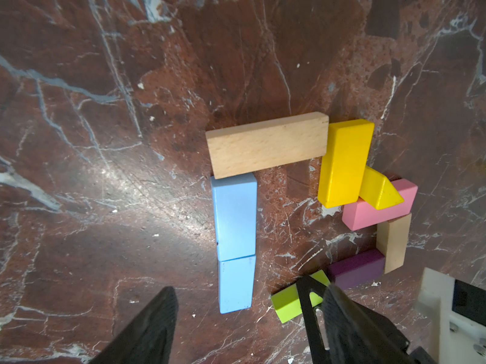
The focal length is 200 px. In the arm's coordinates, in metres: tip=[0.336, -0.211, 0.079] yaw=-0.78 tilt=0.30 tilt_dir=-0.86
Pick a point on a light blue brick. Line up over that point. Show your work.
Light blue brick: at (236, 269)
Spot straight below the gripper: (228, 222)
Error right in the image ≈ 0.004 m
Error up in the image ≈ -0.045 m
Image right, in the arm's axes = (cos(yaw), sin(yaw)) = (cos(-0.78), sin(-0.78)) = (0.711, -0.703)
Image up, in the arm's axes = (-sin(yaw), cos(yaw)) = (0.703, 0.711)
Move = error right * image right + error up * image up = 0.004 * (0.711, -0.703) + (-0.045) * (0.703, 0.711) = (-0.029, -0.035) m
Goal = tip + move = (0.336, -0.211) + (-0.029, -0.035) = (0.307, -0.246) m
Distance to move = sqrt((-0.029)^2 + (-0.035)^2) = 0.045 m
Lined up before moving (within 0.02 m)? 0.045 >= 0.02, so no
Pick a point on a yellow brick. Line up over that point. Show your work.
Yellow brick: at (350, 134)
Spot straight below the gripper: (228, 222)
Error right in the image ≈ 0.084 m
Error up in the image ≈ 0.051 m
Image right, in the arm's axes = (cos(yaw), sin(yaw)) = (cos(-0.78), sin(-0.78)) = (0.711, -0.703)
Image up, in the arm's axes = (-sin(yaw), cos(yaw)) = (0.703, 0.711)
Move = error right * image right + error up * image up = 0.084 * (0.711, -0.703) + 0.051 * (0.703, 0.711) = (0.096, -0.023) m
Goal = tip + move = (0.336, -0.211) + (0.096, -0.023) = (0.432, -0.234) m
Distance to move = sqrt(0.096^2 + (-0.023)^2) = 0.099 m
Lined up before moving (within 0.02 m)? 0.099 >= 0.02, so no
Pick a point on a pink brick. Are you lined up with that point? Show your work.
Pink brick: at (362, 216)
Spot straight below the gripper: (228, 222)
Error right in the image ≈ 0.114 m
Error up in the image ≈ -0.019 m, after correcting for the viewing angle (in raw pixels, the point is above the landing spot)
Image right, in the arm's axes = (cos(yaw), sin(yaw)) = (cos(-0.78), sin(-0.78)) = (0.711, -0.703)
Image up, in the arm's axes = (-sin(yaw), cos(yaw)) = (0.703, 0.711)
Move = error right * image right + error up * image up = 0.114 * (0.711, -0.703) + (-0.019) * (0.703, 0.711) = (0.068, -0.094) m
Goal = tip + move = (0.336, -0.211) + (0.068, -0.094) = (0.404, -0.305) m
Distance to move = sqrt(0.068^2 + (-0.094)^2) = 0.116 m
Lined up (within 0.02 m)? 0.116 >= 0.02, so no
